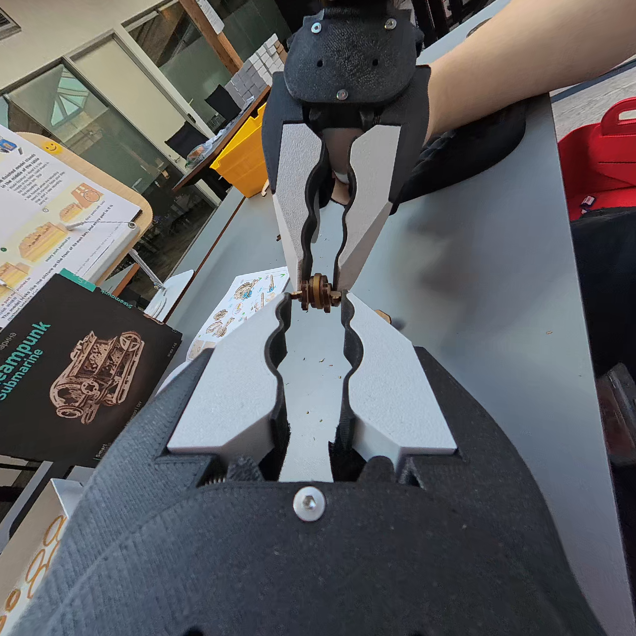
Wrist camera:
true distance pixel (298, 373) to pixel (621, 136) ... 1.12 m
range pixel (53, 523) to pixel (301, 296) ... 0.48 m
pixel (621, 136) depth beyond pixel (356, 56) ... 0.59 m
